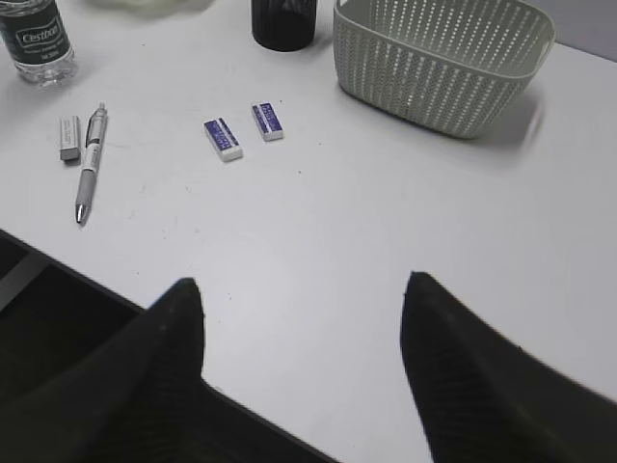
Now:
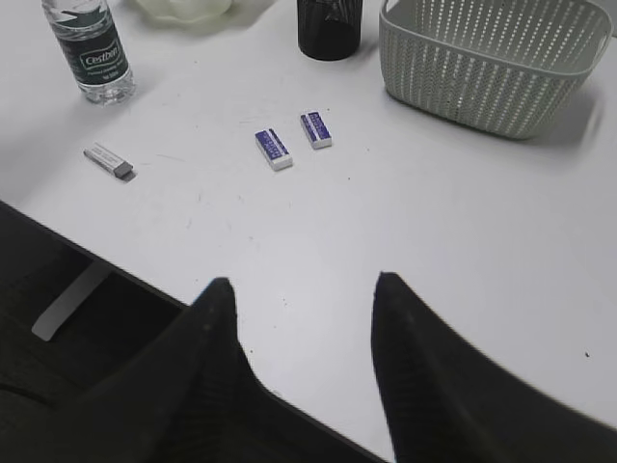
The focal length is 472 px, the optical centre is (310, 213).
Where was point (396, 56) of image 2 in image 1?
[349, 51]
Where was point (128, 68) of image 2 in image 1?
[70, 47]
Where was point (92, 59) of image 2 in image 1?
[29, 36]
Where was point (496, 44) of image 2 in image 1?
[446, 44]
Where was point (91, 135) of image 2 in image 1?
[27, 118]
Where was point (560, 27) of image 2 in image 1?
[507, 31]
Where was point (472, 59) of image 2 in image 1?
[423, 58]
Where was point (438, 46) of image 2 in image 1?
[389, 43]
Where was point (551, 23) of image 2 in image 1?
[499, 26]
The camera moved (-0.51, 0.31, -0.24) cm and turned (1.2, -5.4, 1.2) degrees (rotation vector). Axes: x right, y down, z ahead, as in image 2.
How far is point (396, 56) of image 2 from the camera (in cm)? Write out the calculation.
Same point in image 1: (349, 51)
Lens distortion: small
With the camera's turn undone = (349, 51) rotated by (-1.2, 5.4, -1.2) degrees = (391, 59)
Shift in x = 391 - 396 = -5 px, too small to triangulate
Depth by eye ≈ 47.3 cm
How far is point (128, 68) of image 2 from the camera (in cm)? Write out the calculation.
Same point in image 1: (70, 47)
Lens distortion: small
With the camera's turn undone = (70, 47) rotated by (-1.2, 5.4, -1.2) degrees = (122, 69)
Shift in x = 122 - 128 = -6 px, too small to triangulate
Depth by eye ≈ 52.2 cm
